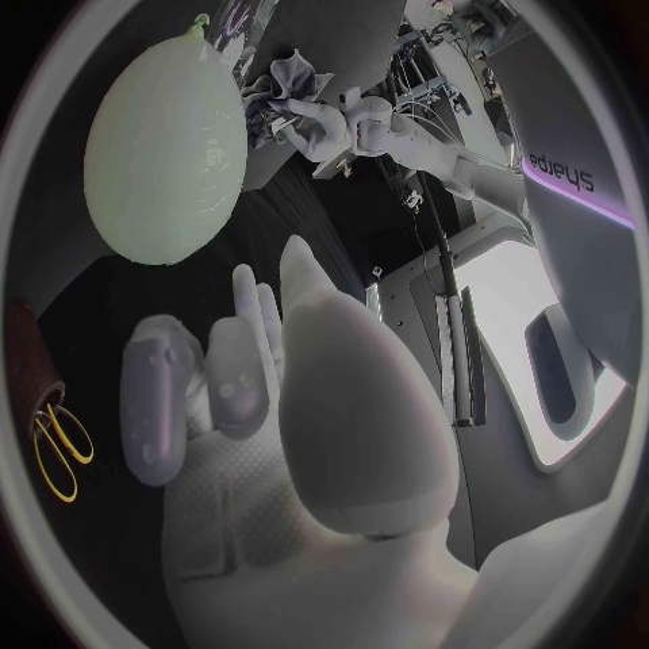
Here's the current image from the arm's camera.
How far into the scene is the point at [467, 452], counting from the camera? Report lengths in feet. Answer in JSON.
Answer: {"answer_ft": 3.1}
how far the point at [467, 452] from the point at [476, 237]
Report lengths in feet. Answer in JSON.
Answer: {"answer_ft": 7.8}
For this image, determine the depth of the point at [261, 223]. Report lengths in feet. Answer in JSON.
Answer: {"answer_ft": 3.8}
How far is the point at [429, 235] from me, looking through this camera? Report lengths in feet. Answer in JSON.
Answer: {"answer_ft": 7.7}
